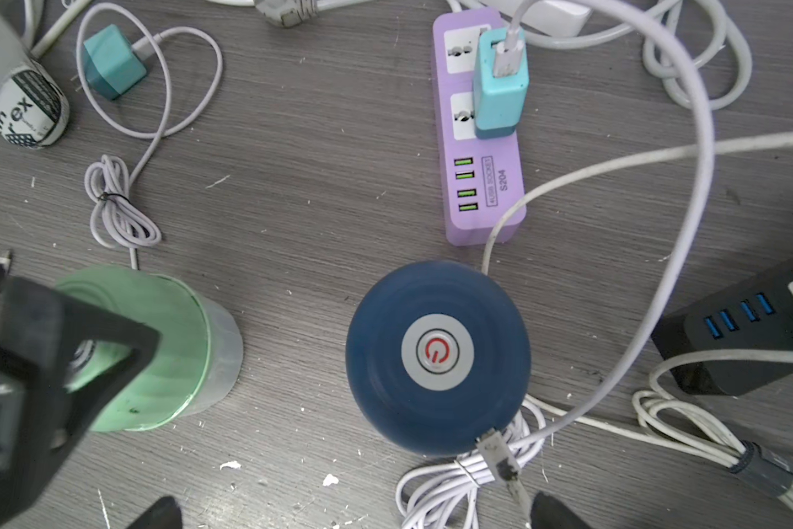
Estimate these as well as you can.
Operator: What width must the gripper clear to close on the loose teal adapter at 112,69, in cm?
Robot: 4.7 centimeters
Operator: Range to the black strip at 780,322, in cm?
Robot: 20.8 centimeters
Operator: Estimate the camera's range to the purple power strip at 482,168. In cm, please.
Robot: 25.0 centimeters
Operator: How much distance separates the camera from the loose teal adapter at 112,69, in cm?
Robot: 31.6 centimeters
